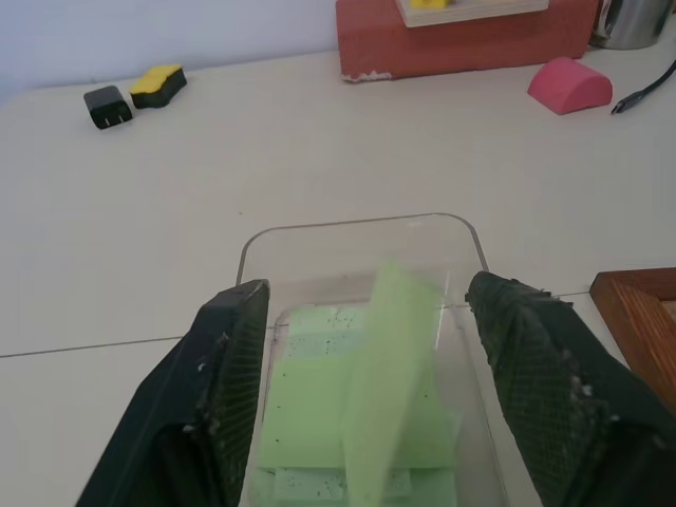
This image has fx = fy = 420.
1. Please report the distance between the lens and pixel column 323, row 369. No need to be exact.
19 cm
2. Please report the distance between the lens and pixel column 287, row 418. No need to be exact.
17 cm
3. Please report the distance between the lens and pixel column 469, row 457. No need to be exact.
17 cm
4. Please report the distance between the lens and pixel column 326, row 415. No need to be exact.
17 cm
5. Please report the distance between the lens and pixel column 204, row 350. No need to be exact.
7 cm
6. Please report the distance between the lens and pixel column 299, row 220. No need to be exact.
29 cm
